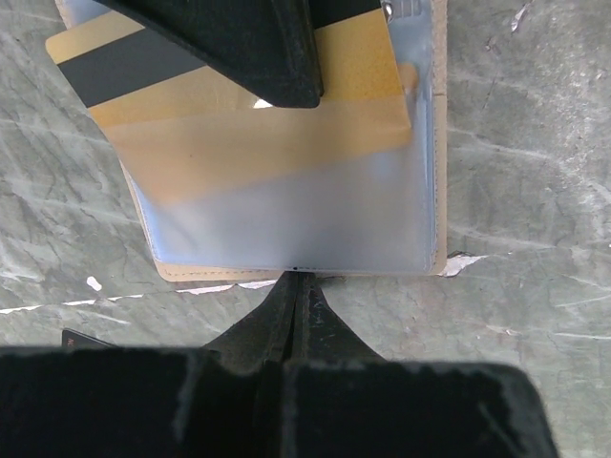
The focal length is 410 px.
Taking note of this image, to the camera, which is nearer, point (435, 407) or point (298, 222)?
point (435, 407)

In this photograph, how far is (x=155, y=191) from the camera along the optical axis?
13.2 centimetres

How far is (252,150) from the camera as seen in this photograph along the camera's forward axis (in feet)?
0.387

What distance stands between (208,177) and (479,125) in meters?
0.080

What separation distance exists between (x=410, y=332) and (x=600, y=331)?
0.065 meters

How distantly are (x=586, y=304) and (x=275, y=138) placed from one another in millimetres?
117

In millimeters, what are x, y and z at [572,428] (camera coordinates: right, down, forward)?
(110, 82, 164)

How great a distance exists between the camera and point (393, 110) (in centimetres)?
10.6

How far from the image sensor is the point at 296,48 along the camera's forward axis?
0.084 m

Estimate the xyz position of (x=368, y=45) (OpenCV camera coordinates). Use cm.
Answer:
(1.5, -4.3, 9.7)

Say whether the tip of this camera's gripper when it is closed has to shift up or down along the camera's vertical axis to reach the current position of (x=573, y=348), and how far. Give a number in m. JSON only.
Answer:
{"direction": "down", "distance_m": 0.025}

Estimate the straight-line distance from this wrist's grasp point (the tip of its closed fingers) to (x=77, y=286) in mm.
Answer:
99

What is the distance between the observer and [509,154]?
117 mm

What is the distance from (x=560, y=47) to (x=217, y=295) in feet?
0.453

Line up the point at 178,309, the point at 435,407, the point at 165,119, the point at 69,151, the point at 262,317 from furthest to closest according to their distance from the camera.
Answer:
1. the point at 178,309
2. the point at 69,151
3. the point at 165,119
4. the point at 262,317
5. the point at 435,407

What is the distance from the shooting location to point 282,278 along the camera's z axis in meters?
0.134

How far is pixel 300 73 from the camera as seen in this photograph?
89 millimetres

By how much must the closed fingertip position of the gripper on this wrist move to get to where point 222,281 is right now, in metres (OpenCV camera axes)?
(-0.031, 0.002, 0.011)

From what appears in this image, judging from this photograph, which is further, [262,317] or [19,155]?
[19,155]

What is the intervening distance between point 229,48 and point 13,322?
184 mm

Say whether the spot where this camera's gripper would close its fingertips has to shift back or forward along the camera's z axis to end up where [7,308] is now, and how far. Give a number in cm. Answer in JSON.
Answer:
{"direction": "forward", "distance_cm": 4.4}

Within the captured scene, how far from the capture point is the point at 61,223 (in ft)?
0.529

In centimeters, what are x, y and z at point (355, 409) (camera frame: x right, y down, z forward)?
(0.4, 1.4, 3.1)

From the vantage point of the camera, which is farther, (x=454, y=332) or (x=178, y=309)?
(x=178, y=309)

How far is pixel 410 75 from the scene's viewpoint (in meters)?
0.103

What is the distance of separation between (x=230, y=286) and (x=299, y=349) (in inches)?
3.37

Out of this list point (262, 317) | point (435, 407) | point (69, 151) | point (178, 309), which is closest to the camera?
point (435, 407)
